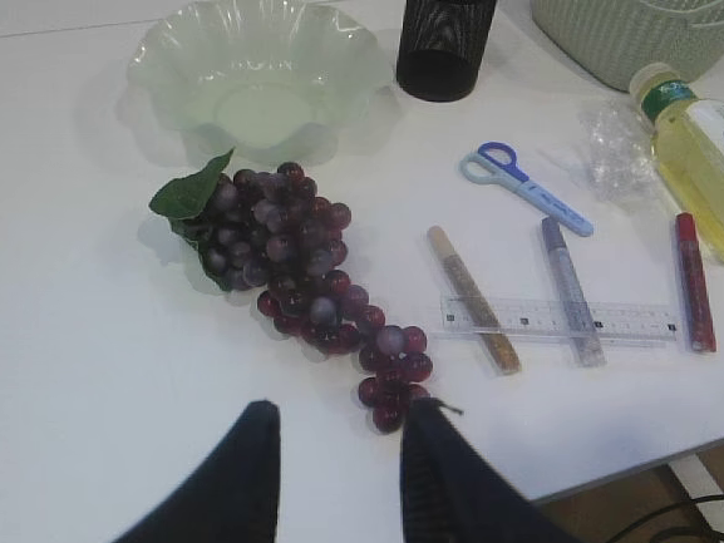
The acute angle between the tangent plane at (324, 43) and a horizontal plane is 49°.
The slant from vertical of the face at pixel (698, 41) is 9°.
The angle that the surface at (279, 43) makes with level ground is 50°.
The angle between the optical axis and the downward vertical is 40°.
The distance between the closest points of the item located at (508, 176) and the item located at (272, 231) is 6 inches.
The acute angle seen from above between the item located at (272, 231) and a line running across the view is 42°.
